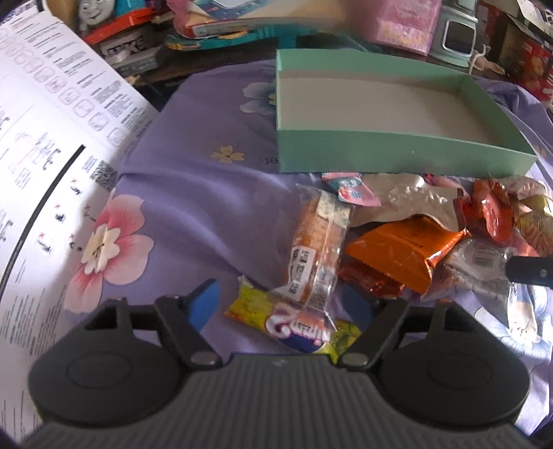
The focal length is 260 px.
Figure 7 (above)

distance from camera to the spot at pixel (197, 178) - 26.1 centimetres
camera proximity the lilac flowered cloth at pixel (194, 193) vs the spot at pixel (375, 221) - the spot at pixel (375, 221)
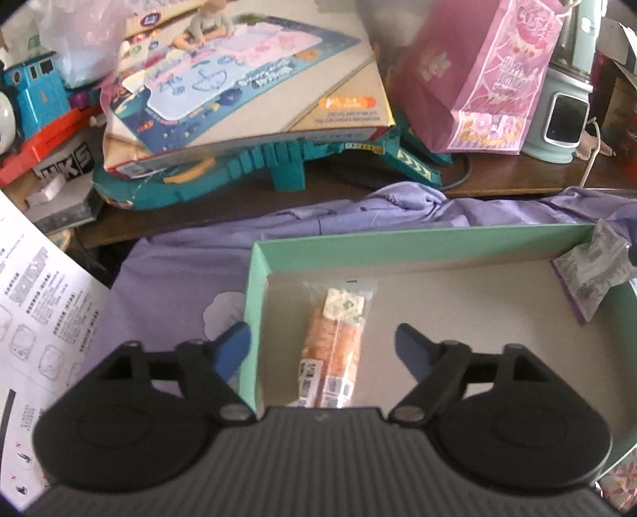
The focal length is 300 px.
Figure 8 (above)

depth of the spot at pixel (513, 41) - 20.8 centimetres
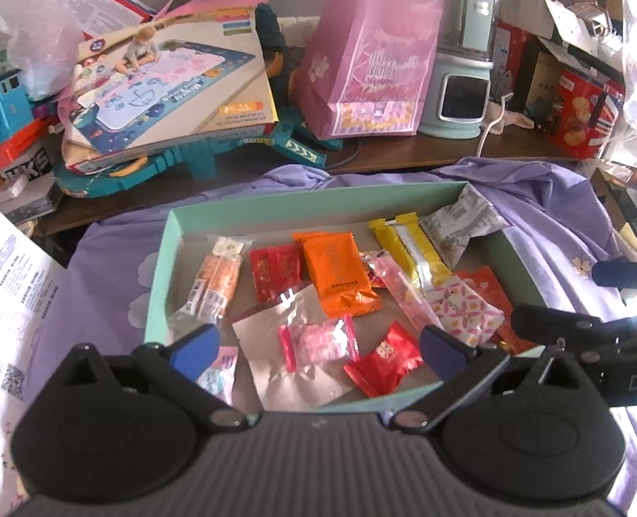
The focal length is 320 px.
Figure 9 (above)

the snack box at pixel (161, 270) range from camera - 29.2 centimetres
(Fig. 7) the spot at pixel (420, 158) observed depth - 24.8 centimetres
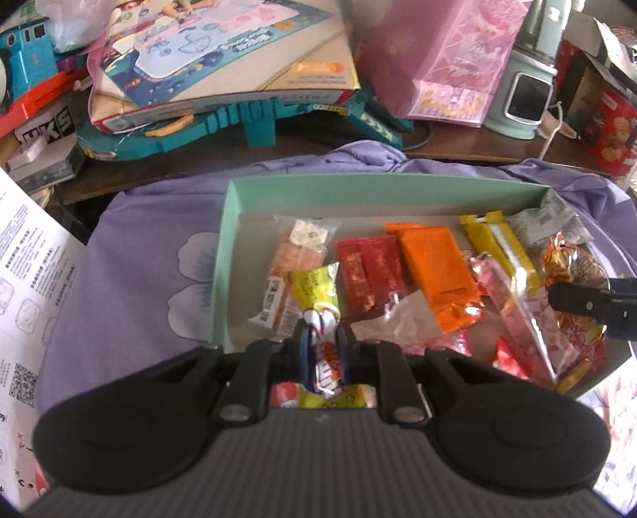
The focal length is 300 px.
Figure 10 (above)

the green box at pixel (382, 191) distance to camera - 27.6 centimetres
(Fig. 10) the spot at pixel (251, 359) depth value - 8.5 centimetres
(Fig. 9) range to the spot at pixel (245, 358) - 28.0 centimetres
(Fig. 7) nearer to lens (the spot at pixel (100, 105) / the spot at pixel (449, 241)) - the spot at pixel (449, 241)
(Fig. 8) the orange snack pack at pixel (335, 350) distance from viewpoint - 19.8 centimetres
